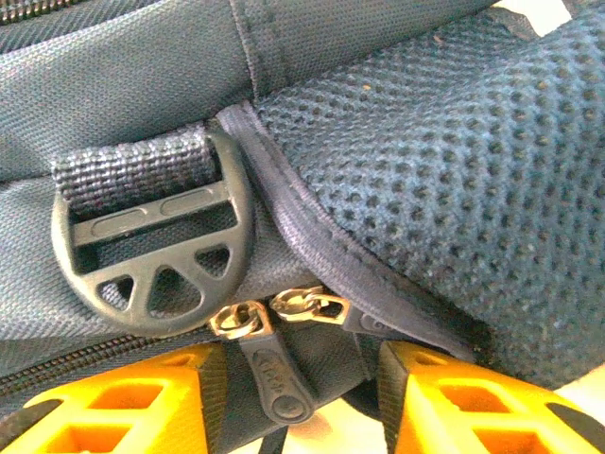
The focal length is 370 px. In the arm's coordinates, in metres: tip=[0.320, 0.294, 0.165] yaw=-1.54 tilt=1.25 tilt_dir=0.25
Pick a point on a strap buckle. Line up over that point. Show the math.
Strap buckle: at (70, 235)
Going straight down, the gripper lands at: (307, 366)
Offset right in the picture: about -0.017 m
Offset up in the picture: about 0.010 m
Picture right, in the arm's axes = (cos(yaw), sin(yaw)) = (cos(-1.54), sin(-1.54)) = (0.031, -1.000)
Picture up, in the arm's axes = (-sin(yaw), cos(yaw)) = (1.000, 0.031)
Move = offset right * picture right + offset up * picture up = -0.017 * (0.031, -1.000) + 0.010 * (1.000, 0.031) = (0.009, 0.017) m
Goal = tip + move = (0.320, 0.294) + (0.009, 0.017) = (0.329, 0.311) m
Length of the move = sqrt(0.009^2 + 0.017^2) = 0.019 m
Already lined up (within 0.02 m)? 0.019 < 0.02, so yes
